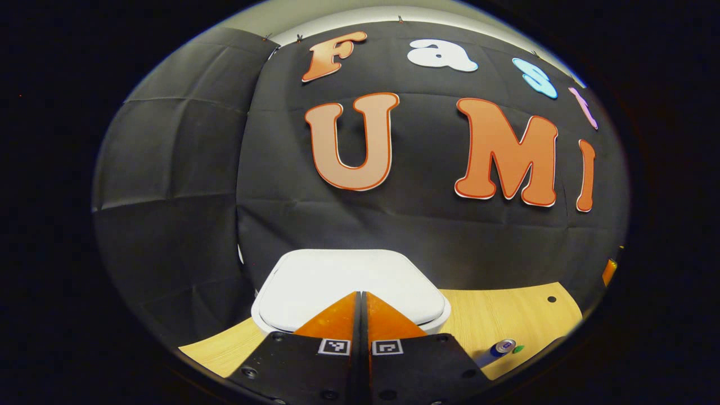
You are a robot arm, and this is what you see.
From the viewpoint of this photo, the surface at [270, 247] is 69.0 cm away.
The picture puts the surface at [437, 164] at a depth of 44.7 cm.
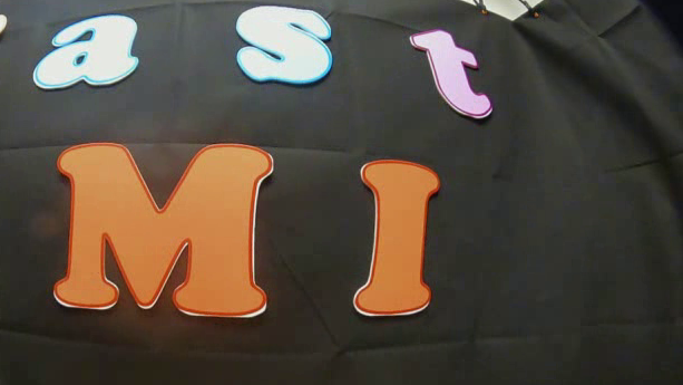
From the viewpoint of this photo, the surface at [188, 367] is 49.9 cm away.
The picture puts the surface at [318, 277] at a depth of 59.9 cm.
